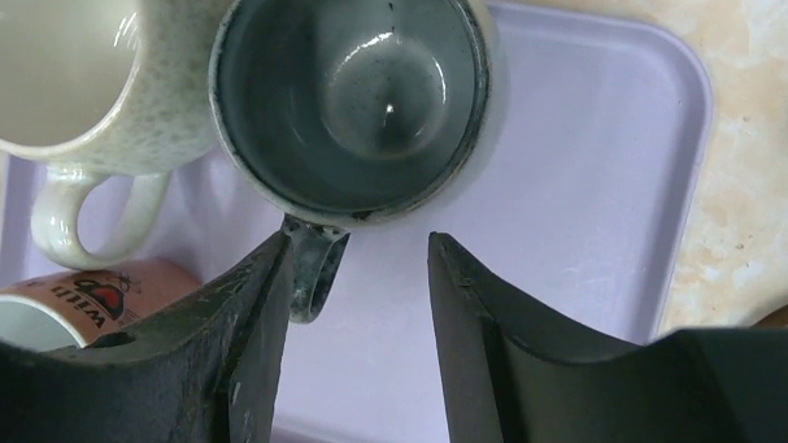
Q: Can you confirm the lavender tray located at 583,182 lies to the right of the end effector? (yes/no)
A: Yes.
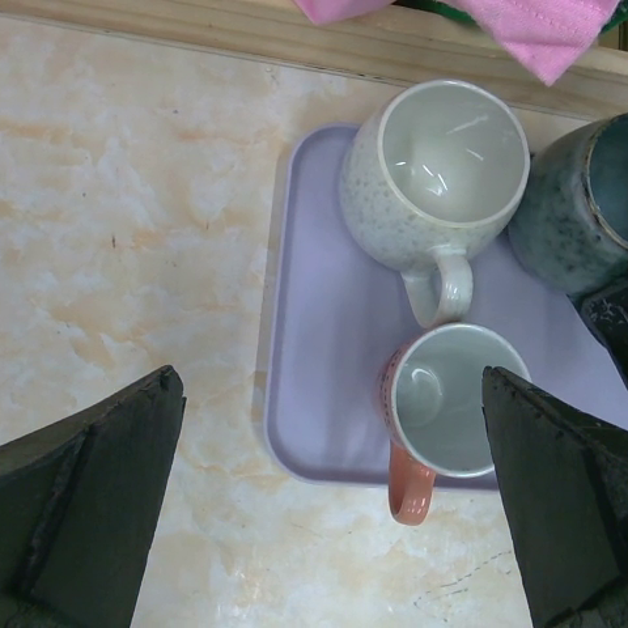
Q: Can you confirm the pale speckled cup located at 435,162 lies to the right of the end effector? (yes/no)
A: Yes.
